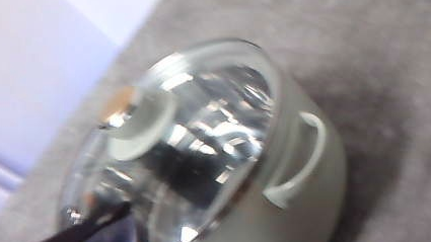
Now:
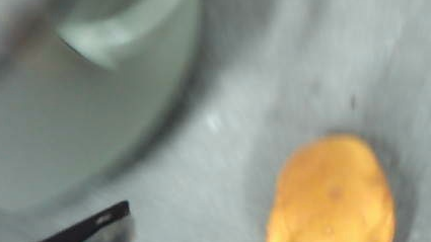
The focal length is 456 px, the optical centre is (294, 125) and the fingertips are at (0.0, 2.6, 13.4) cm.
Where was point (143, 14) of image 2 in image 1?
[302, 172]
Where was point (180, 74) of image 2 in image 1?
[334, 218]
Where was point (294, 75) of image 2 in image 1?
[418, 215]
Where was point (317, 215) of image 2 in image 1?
out of view
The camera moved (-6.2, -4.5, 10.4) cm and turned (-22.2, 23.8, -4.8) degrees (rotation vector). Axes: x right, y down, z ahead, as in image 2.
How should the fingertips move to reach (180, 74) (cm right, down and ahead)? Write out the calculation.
In image 1: (334, 218)
Lens distortion: small
Without the rotation = (334, 218) rotated by (22.2, -23.8, 4.8) degrees = (136, 31)
Parallax in x = 136 - 180 = -44 px
Pixels from centre = 136 - 294 = -158 px
Depth = (focal length * move right - pixels from centre * move ahead) / parallax = (456 * (-6.2) - (-158) * 10.4) / (-44) = (-2827.2 - (-1643.2)) / (-44) = -1184 / (-44) = 26.9 cm
Right of the camera = (x - centre x) * depth / focal length = (180 - 294) * 26.9 / 456 = -6.7 cm
Down from the camera = (y - centre y) * depth / focal length = (74 - 125) * 26.9 / 456 = -3.0 cm
From the fingertips = (right, down, depth) - fingertips = (-6.7, -3.0, 26.9) - (0.0, 2.6, 13.4) = (-6.7, -5.6, 13.5) cm
Between the fingers? no
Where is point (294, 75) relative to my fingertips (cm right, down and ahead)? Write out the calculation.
In image 1: (418, 215)
Lens distortion: small
Without the rotation = (418, 215) rotated by (22.2, -23.8, 4.8) degrees = (223, 35)
Parallax in x = 223 - 294 = -71 px
Pixels from centre = 223 - 294 = -71 px
Depth = (focal length * move right - pixels from centre * move ahead) / parallax = (456 * (-6.2) - (-71) * 10.4) / (-71) = (-2827.2 - (-738.4)) / (-71) = -2088.8 / (-71) = 29.4 cm
Right of the camera = (x - centre x) * depth / focal length = (294 - 294) * 29.4 / 456 = 0.0 cm
Down from the camera = (y - centre y) * depth / focal length = (75 - 125) * 29.4 / 456 = -3.2 cm
From the fingertips = (right, down, depth) - fingertips = (0.0, -3.2, 29.4) - (0.0, 2.6, 13.4) = (0.0, -5.8, 16.0) cm
Between the fingers? no
